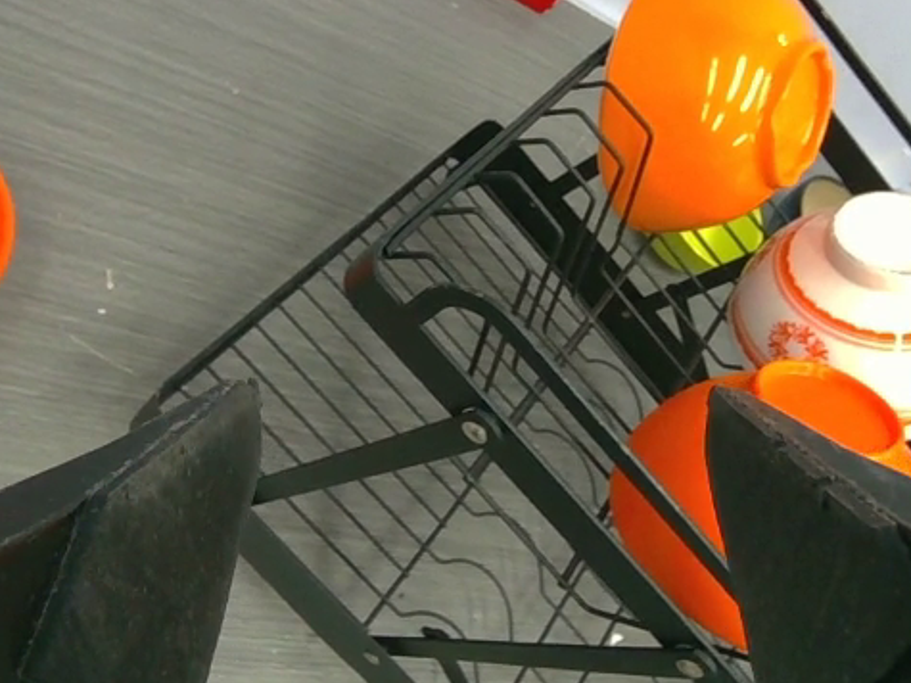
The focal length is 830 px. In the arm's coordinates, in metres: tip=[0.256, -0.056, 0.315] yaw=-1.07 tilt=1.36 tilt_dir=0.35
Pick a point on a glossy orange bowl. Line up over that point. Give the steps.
Glossy orange bowl: at (718, 56)
Going straight down, the gripper lands at: (109, 572)
Offset right in the picture ≈ 0.115 m
Offset up in the picture ≈ 0.155 m
Picture right, in the arm's axes = (cos(yaw), sin(yaw)) = (cos(-1.07), sin(-1.07)) = (0.480, -0.877)
Picture up, in the arm's axes = (-sin(yaw), cos(yaw)) = (0.877, 0.480)
Move = offset right × picture right + offset up × picture up = 0.115 × (0.480, -0.877) + 0.155 × (0.877, 0.480) = (0.191, -0.026) m
New position = tip + move = (0.256, -0.056) + (0.191, -0.026) = (0.447, -0.082) m
Distance to move = √(0.191² + (-0.026)²) = 0.193 m
Lined up before the move (within 0.02 m)? 0.193 ≥ 0.02, so no
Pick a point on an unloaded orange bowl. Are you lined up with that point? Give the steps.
Unloaded orange bowl: at (808, 388)
Going straight down, the gripper lands at: (109, 572)
Offset right in the picture ≈ 0.147 m
Offset up in the picture ≈ 0.039 m
Picture right, in the arm's axes = (cos(yaw), sin(yaw)) = (cos(-1.07), sin(-1.07)) = (0.480, -0.877)
Picture up, in the arm's axes = (-sin(yaw), cos(yaw)) = (0.877, 0.480)
Move = offset right × picture right + offset up × picture up = 0.147 × (0.480, -0.877) + 0.039 × (0.877, 0.480) = (0.105, -0.110) m
New position = tip + move = (0.256, -0.056) + (0.105, -0.110) = (0.361, -0.166) m
Distance to move = √(0.105² + (-0.110)²) = 0.152 m
Lined up (within 0.02 m)? 0.152 ≥ 0.02, so no
